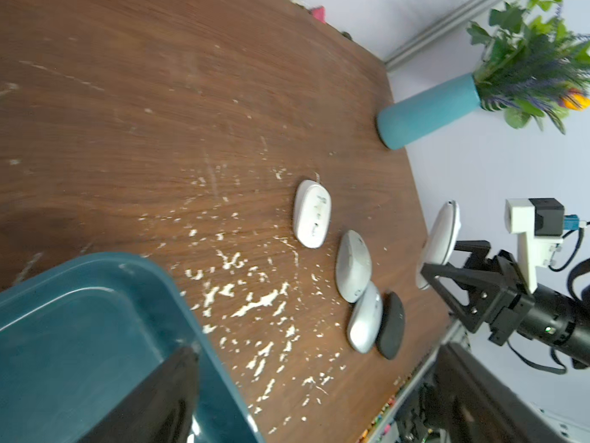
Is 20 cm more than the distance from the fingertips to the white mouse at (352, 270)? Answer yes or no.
No.
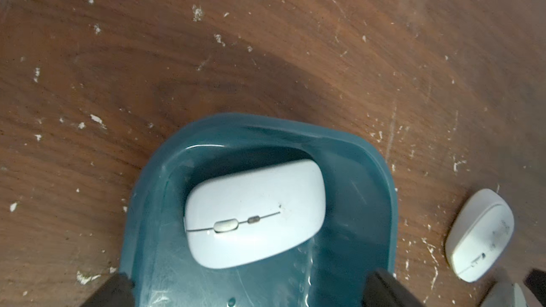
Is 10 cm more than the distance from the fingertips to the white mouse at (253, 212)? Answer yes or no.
Yes.
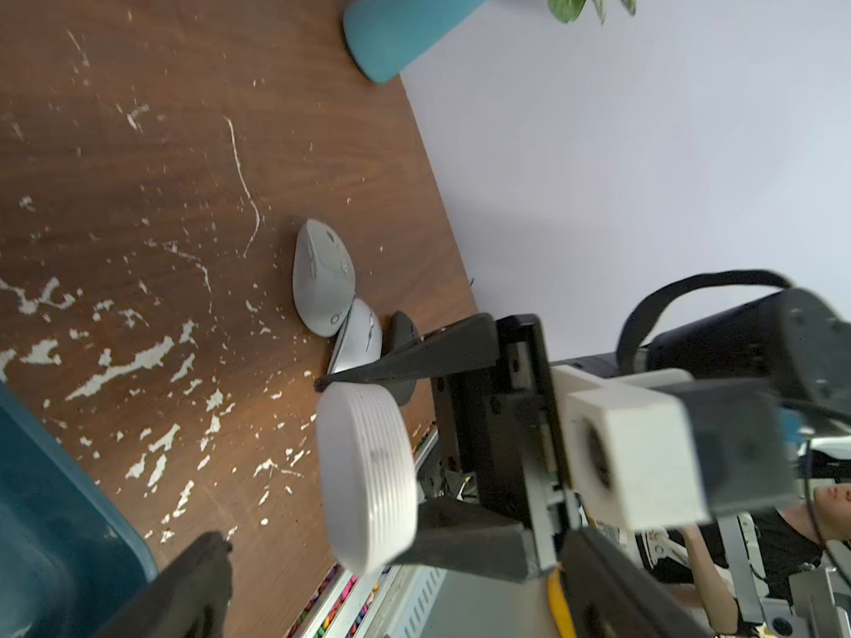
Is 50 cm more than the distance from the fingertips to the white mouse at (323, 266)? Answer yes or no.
Yes.
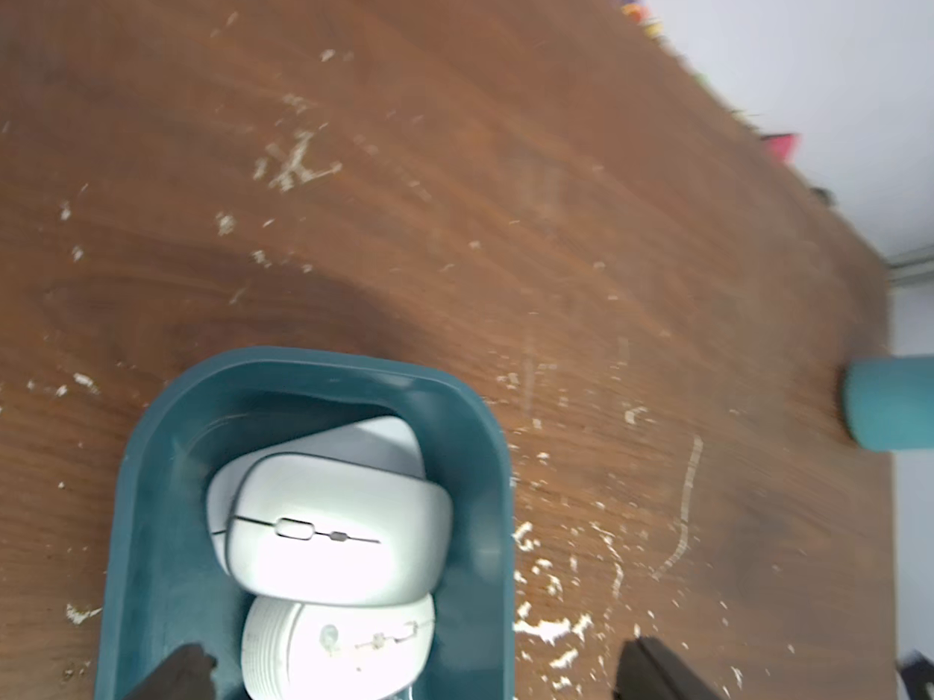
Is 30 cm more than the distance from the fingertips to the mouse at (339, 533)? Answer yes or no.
Yes.
